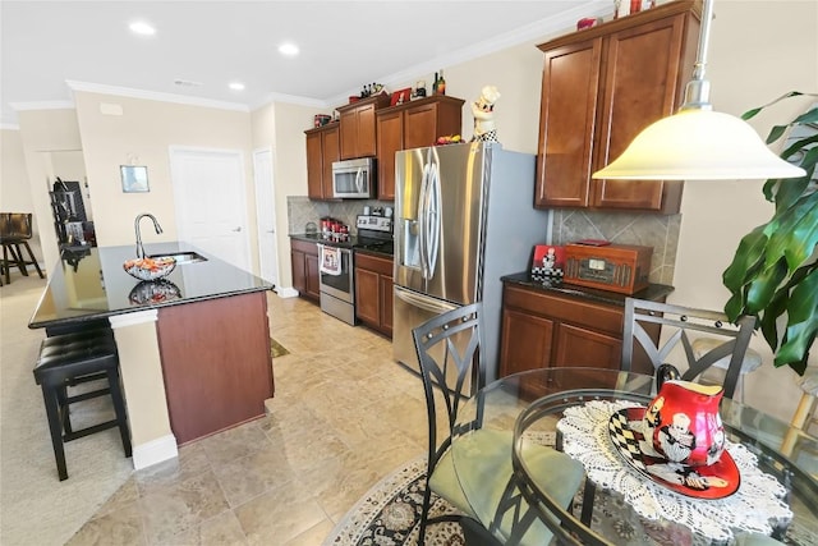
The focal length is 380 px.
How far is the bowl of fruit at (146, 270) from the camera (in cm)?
231.7
